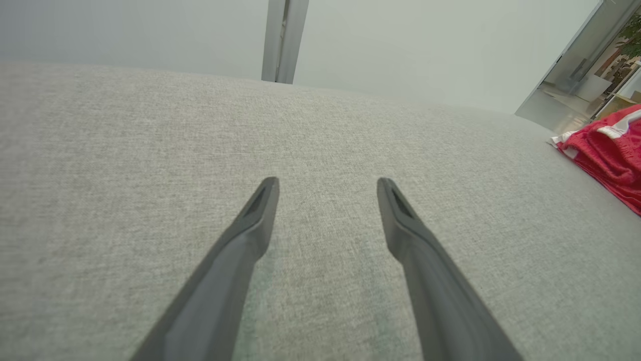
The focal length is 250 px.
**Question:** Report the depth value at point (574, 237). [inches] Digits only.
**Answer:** 7.4

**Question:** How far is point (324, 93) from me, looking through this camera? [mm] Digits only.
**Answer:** 291

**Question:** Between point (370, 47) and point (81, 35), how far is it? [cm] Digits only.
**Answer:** 57.9

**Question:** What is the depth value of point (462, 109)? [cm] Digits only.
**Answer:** 40.3

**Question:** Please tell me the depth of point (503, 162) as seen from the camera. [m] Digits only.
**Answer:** 0.257

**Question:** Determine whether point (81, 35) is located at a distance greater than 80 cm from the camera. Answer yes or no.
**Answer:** no

